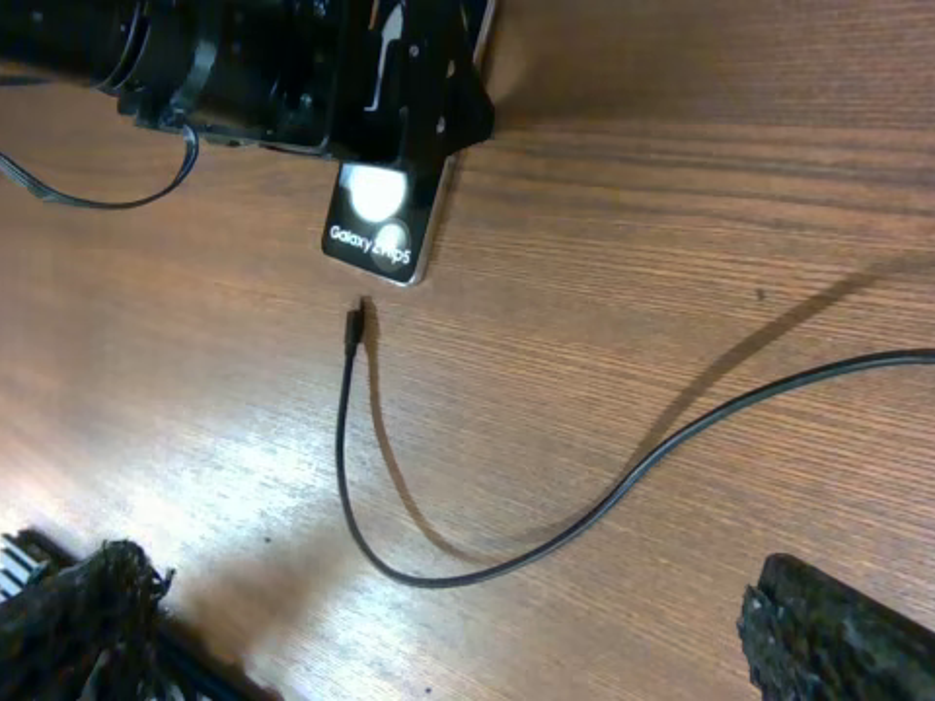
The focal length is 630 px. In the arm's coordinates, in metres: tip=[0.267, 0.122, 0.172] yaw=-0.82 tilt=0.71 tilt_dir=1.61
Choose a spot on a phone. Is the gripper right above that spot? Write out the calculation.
Phone: at (382, 205)
Going straight down, the gripper lands at: (715, 445)
Offset right in the image ≈ -0.164 m
Offset up in the image ≈ 0.113 m
Image right, in the arm's axes = (cos(yaw), sin(yaw)) = (cos(-0.82), sin(-0.82)) = (0.682, -0.731)
Image up, in the arm's axes = (-sin(yaw), cos(yaw)) = (0.731, 0.682)
Move = offset right × image right + offset up × image up = -0.164 × (0.682, -0.731) + 0.113 × (0.731, 0.682) = (-0.029, 0.197) m
Target = tip + move = (0.267, 0.122) + (-0.029, 0.197) = (0.238, 0.319) m
Length of the move = √((-0.029)² + 0.197²) = 0.199 m
Lined up (within 0.02 m)? 0.199 ≥ 0.02, so no
